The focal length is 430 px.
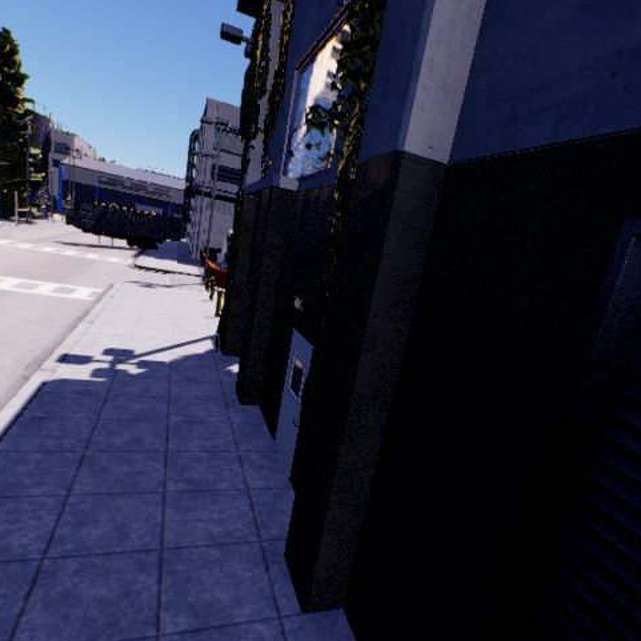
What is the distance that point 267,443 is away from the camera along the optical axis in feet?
27.9

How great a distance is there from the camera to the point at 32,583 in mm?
4528

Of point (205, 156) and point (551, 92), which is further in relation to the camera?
point (205, 156)

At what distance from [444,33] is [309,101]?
6.22m

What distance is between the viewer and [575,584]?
2381mm

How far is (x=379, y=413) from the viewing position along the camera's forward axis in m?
4.28

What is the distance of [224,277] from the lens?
28492 mm

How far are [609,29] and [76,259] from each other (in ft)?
111

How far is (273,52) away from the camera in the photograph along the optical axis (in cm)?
1254

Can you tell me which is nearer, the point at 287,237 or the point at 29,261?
the point at 287,237

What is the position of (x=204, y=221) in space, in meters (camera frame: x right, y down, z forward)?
(-11.63, -9.75, 45.43)

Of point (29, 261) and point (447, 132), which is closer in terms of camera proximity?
point (447, 132)

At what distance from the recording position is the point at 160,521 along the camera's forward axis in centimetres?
576

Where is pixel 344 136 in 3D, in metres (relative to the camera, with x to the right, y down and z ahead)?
(0.27, -1.89, 4.65)

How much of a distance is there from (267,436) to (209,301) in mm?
15126

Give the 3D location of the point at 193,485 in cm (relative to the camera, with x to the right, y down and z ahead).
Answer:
(-200, 265, 670)

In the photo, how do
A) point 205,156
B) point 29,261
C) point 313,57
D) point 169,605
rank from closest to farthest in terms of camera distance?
point 169,605 → point 313,57 → point 29,261 → point 205,156

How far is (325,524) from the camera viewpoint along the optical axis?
4392mm

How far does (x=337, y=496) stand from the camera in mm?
4356

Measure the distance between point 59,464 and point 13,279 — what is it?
1770 cm

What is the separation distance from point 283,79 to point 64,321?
35.4ft

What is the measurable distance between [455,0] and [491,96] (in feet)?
2.83

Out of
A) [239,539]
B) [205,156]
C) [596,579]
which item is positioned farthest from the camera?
[205,156]
